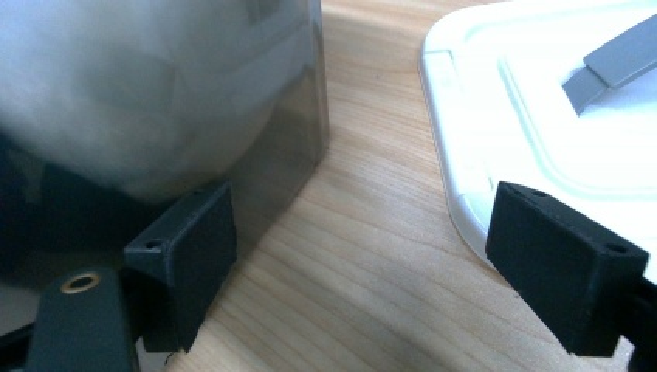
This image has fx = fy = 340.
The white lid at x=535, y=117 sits 6.4 inches from the camera.
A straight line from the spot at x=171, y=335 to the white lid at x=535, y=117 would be 6.9 inches long.
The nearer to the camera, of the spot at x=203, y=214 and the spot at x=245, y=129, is the spot at x=203, y=214.
